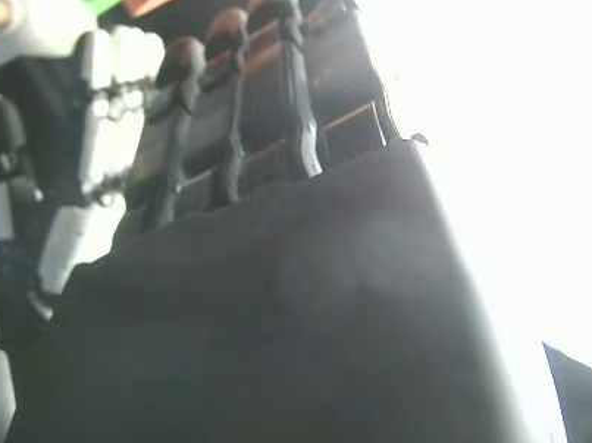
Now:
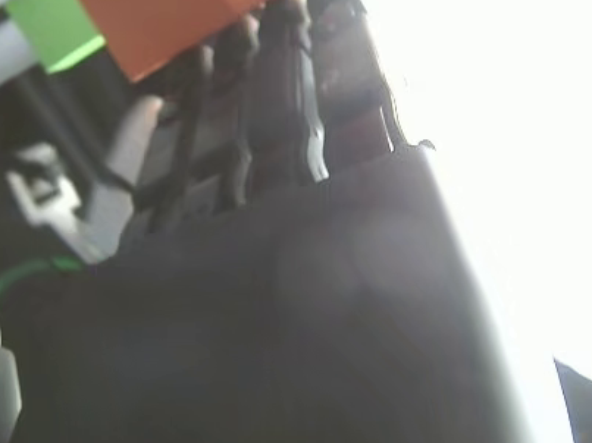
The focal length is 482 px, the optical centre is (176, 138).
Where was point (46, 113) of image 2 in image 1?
[51, 91]
